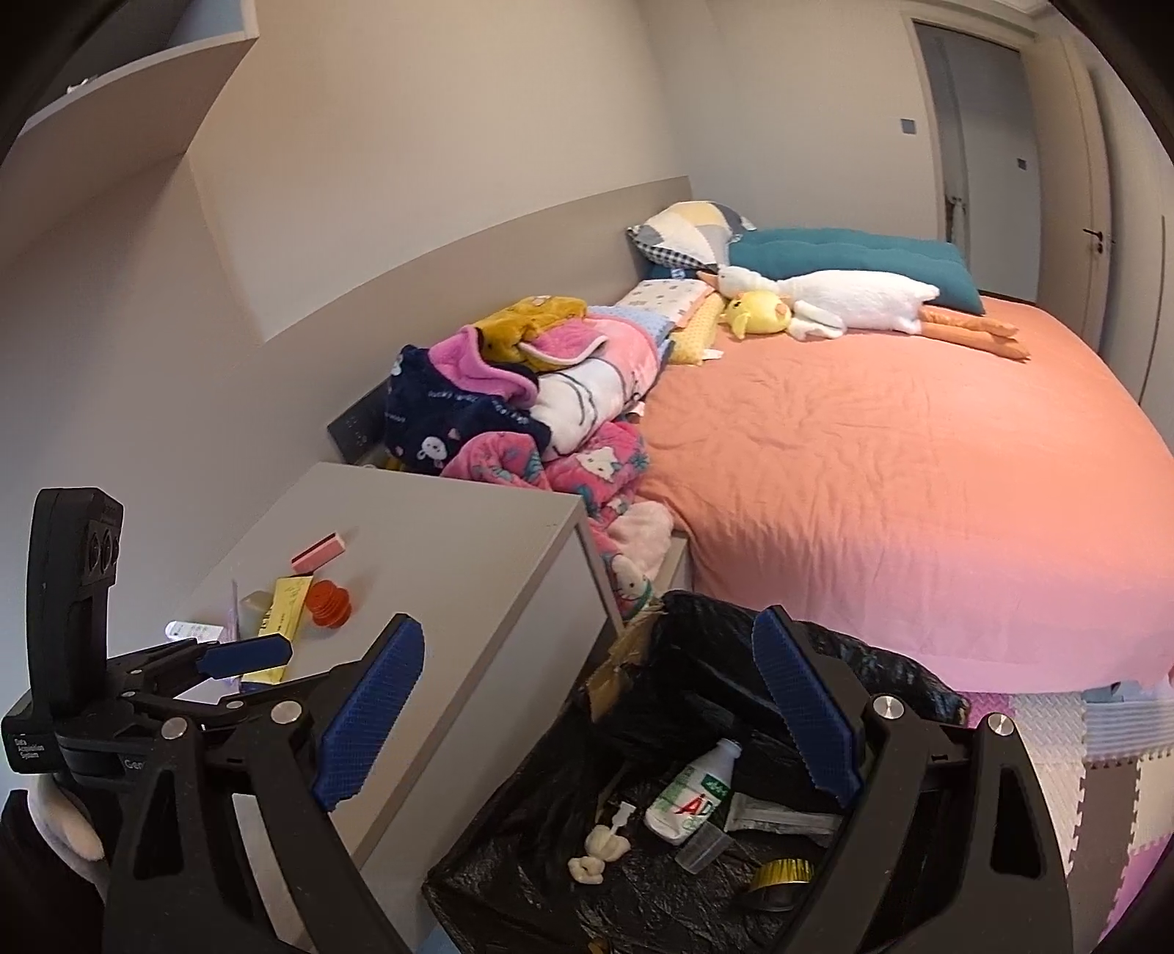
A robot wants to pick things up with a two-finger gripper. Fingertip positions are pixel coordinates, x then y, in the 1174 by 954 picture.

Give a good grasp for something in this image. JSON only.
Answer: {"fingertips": [[313, 636], [358, 587]]}

